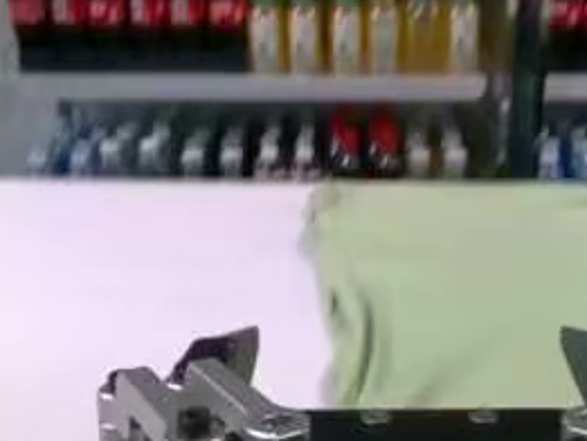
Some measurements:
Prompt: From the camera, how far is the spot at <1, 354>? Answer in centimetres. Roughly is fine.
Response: ~41 cm

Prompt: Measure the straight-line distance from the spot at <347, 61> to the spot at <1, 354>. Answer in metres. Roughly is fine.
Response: ~0.92 m

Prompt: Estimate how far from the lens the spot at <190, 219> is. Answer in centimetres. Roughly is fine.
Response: ~52 cm

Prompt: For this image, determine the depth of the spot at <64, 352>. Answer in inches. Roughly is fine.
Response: ~16 in

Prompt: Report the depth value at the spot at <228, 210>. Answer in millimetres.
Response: ~533 mm

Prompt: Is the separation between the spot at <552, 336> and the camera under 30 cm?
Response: nope

